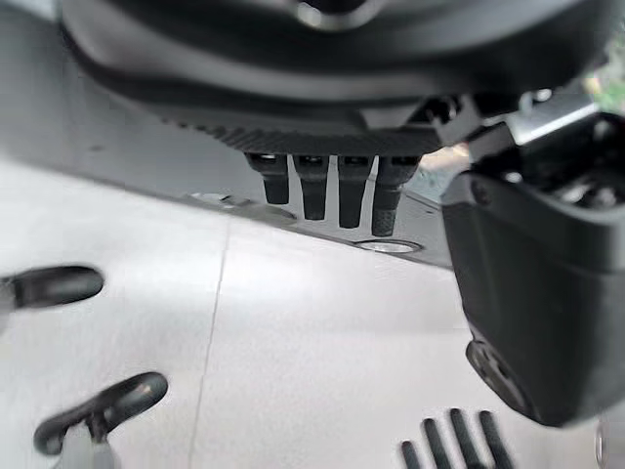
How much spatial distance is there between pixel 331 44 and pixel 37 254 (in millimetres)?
613

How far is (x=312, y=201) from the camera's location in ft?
0.506

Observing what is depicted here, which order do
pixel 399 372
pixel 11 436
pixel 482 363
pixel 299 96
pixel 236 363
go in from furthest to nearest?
pixel 399 372, pixel 236 363, pixel 11 436, pixel 482 363, pixel 299 96

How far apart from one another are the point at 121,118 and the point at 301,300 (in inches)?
20.70

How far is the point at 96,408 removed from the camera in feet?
1.514

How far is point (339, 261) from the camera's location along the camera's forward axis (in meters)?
0.814

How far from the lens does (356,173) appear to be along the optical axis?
0.122m

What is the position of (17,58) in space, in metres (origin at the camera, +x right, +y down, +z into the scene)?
(-0.228, -0.137, 0.210)

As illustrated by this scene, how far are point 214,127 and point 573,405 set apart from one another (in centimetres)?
10.1

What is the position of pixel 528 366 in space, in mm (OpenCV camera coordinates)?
(49, 29, 71)

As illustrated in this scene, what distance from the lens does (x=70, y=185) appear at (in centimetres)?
48.2

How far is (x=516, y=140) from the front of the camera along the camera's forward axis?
0.051 meters

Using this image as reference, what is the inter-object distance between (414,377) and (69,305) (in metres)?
0.939

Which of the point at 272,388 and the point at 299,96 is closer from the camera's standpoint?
the point at 299,96

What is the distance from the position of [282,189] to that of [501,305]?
0.370ft

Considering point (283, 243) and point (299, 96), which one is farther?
point (283, 243)

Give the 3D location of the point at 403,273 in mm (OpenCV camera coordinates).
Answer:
(260, 94, 997)

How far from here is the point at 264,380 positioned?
65.6 cm

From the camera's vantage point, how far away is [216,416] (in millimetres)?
593

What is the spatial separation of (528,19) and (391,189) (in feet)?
0.323

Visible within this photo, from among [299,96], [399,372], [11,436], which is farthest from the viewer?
[399,372]

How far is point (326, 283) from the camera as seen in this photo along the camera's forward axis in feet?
2.558

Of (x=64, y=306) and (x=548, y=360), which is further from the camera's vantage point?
(x=64, y=306)
